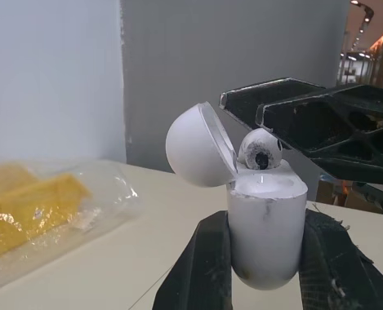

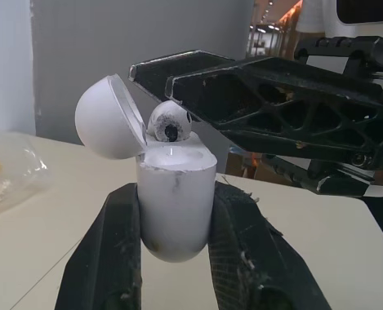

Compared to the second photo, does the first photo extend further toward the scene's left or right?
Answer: Left.
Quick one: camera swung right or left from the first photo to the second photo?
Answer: Right.
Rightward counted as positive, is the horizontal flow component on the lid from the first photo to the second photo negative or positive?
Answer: Negative.
